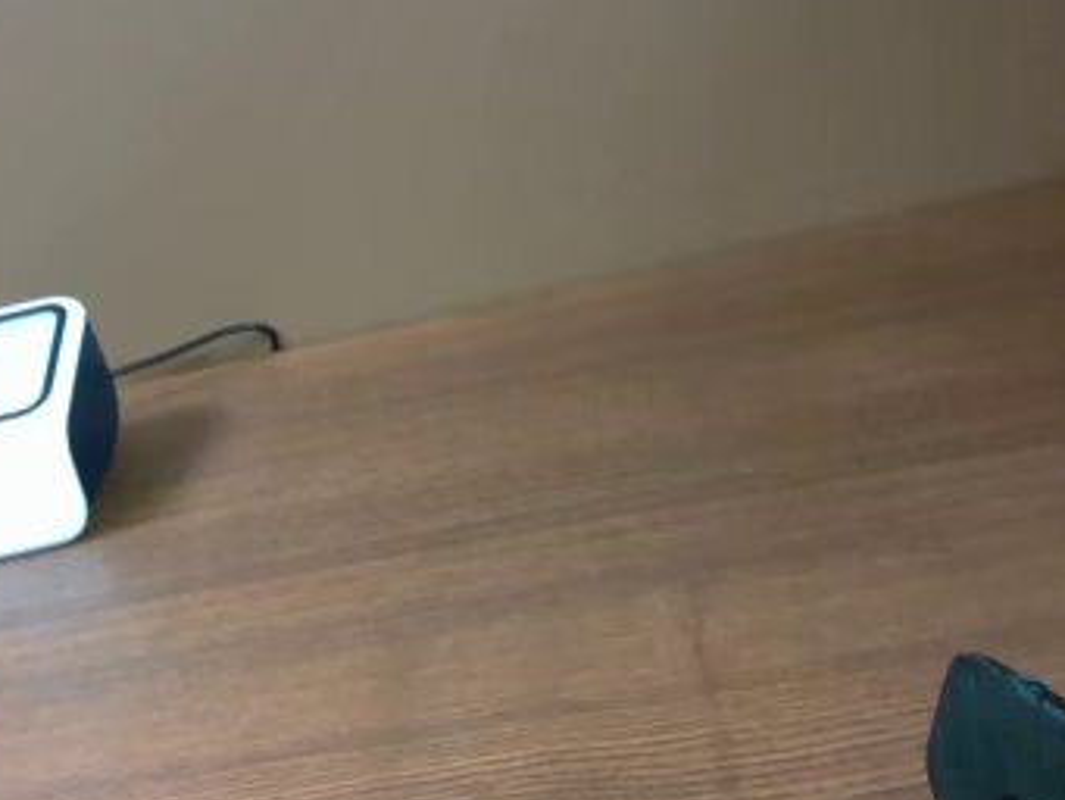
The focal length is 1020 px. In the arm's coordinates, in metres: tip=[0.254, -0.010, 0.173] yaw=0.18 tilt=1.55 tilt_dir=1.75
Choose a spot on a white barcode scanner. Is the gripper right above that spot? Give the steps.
White barcode scanner: at (10, 426)
Spot straight below the gripper: below the image
Error right in the image ≈ -0.244 m
Error up in the image ≈ 0.343 m
Image right, in the arm's axes = (cos(yaw), sin(yaw)) = (cos(0.18), sin(0.18)) = (0.984, 0.179)
Image up, in the arm's axes = (-sin(yaw), cos(yaw)) = (-0.179, 0.984)
Move = error right × image right + error up × image up = -0.244 × (0.984, 0.179) + 0.343 × (-0.179, 0.984) = (-0.301, 0.294) m
Goal = tip + move = (0.254, -0.010) + (-0.301, 0.294) = (-0.047, 0.284) m
Distance to move = √((-0.301)² + 0.294²) = 0.421 m
Lined up (within 0.02 m)? 0.421 ≥ 0.02, so no
